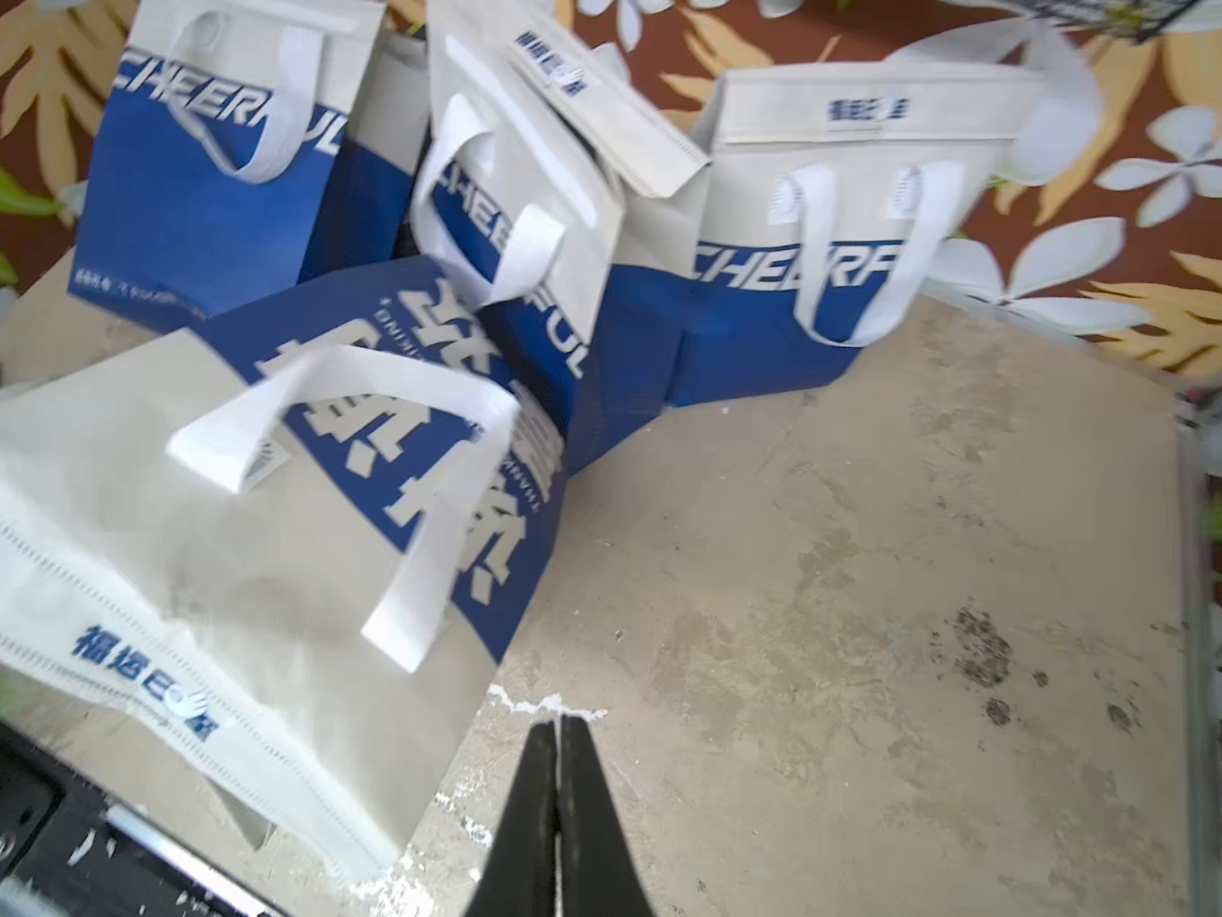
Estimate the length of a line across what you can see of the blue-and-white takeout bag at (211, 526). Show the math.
Real size ≈ 22.5 cm
Endpoints: (101, 703), (376, 265)
Apparent size = √((376 - 101)² + (703 - 265)²) = 517 px
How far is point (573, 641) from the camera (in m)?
0.414
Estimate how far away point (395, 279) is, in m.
0.304
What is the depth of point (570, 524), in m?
0.450
